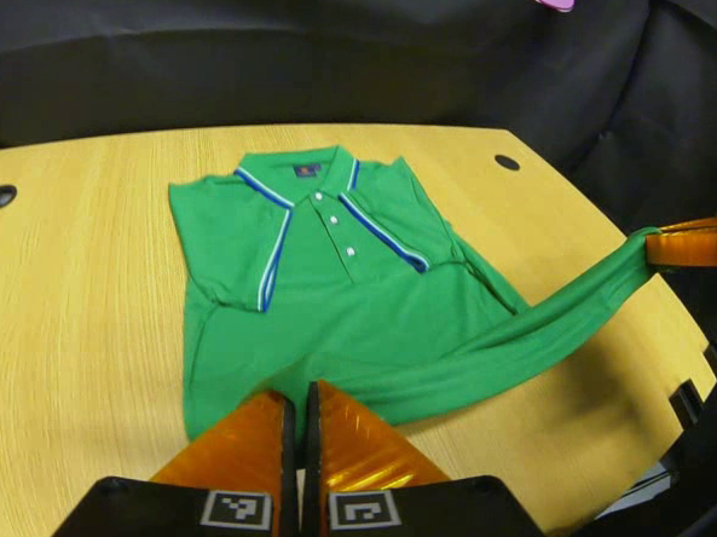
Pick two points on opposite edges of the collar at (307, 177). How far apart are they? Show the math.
Actual span: about 14.9 cm
Endpoints: (248, 182), (357, 173)
Span in pixels = sqrt((357 - 248)^2 + (182 - 173)^2) = 109 px
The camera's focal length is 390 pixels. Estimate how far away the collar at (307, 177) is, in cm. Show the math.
Depth = focal length * actual span / span in pixels = 390 * 14.9 / 109 = 53.3 cm
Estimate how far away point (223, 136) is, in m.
0.58
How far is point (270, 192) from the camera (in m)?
0.46
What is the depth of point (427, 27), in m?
0.54
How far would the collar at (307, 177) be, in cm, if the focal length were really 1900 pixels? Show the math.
Depth = focal length * actual span / span in pixels = 1900 * 14.9 / 109 = 259.7 cm
